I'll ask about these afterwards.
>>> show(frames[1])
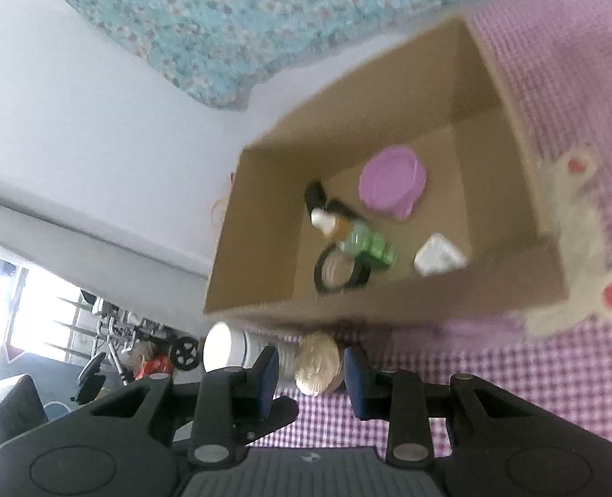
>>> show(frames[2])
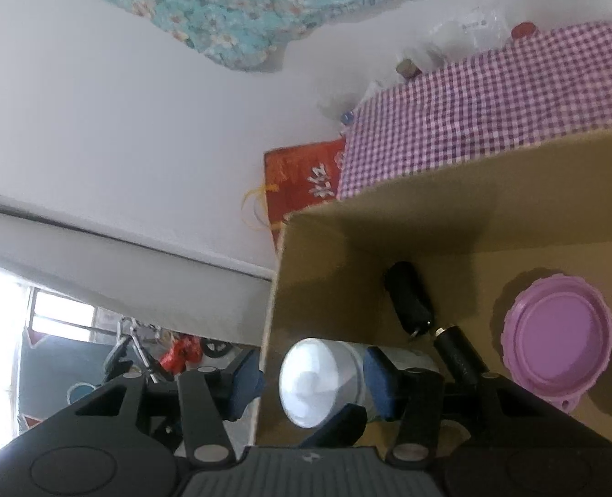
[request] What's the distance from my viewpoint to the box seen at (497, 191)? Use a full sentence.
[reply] Along the camera's viewing axis, the box seen at (497, 191) is 14.3 cm out.
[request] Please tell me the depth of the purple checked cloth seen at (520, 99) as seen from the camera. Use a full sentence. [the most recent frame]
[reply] The purple checked cloth seen at (520, 99) sits 21.9 cm from the camera.
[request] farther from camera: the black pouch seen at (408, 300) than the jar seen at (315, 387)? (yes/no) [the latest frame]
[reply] Yes.
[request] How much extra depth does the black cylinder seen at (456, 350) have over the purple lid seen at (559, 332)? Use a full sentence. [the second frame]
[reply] From the camera, the black cylinder seen at (456, 350) is more distant than the purple lid seen at (559, 332) by 4.2 cm.
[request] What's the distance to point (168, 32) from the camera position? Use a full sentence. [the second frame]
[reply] From the lens, point (168, 32) is about 72.8 cm away.
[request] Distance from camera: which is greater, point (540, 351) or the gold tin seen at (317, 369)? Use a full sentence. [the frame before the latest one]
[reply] Comparing how far point (540, 351) and the gold tin seen at (317, 369) are from the camera, the farther is the gold tin seen at (317, 369).
